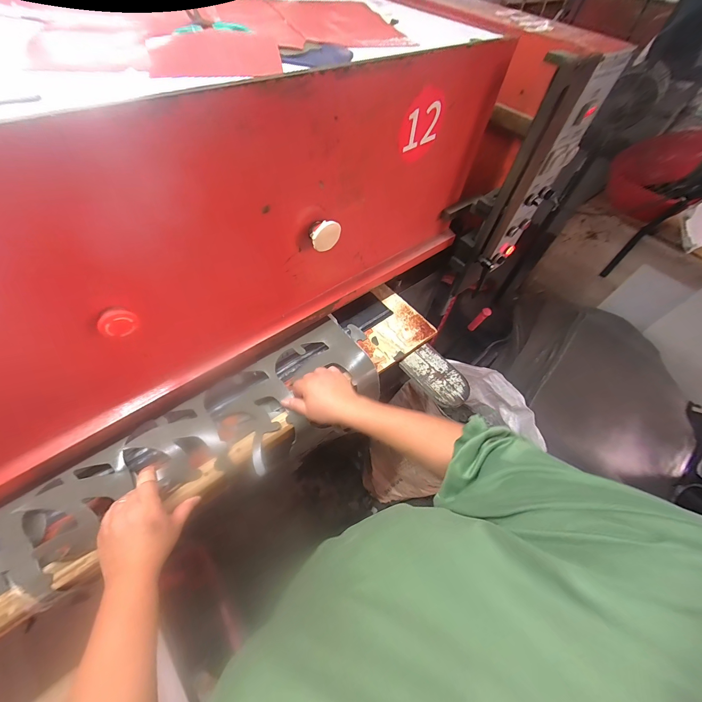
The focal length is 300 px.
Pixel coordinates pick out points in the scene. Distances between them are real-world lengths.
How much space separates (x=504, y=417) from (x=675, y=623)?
42.81 inches

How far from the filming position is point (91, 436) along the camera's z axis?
0.427m

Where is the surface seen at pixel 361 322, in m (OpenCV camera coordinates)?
(0.024, -0.063, 0.677)

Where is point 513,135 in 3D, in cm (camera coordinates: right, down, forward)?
(36.3, -48.1, 68.0)

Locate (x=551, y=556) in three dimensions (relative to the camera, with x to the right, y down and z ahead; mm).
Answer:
(136, 139, 207)

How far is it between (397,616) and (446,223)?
74.5 cm

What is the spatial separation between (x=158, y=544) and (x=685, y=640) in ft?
1.542

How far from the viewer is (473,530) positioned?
26.7cm

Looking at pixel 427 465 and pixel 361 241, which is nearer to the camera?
pixel 427 465

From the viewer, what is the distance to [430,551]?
0.260 meters

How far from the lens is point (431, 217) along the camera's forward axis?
68.7 cm

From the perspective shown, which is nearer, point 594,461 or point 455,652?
point 455,652

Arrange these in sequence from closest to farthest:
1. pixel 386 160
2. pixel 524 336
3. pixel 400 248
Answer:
pixel 386 160, pixel 400 248, pixel 524 336

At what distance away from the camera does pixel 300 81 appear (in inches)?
12.51

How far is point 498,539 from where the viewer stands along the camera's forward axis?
24.2 centimetres

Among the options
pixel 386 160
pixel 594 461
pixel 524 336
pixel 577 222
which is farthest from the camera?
pixel 577 222

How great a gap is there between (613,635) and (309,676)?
7.26 inches

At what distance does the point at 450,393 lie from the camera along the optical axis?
24.43 inches

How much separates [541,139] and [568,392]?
1.005 m

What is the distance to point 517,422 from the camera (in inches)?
43.21

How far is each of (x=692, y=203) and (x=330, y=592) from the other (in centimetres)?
257.8

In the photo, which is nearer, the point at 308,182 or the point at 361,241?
the point at 308,182

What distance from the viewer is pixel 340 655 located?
0.676 ft
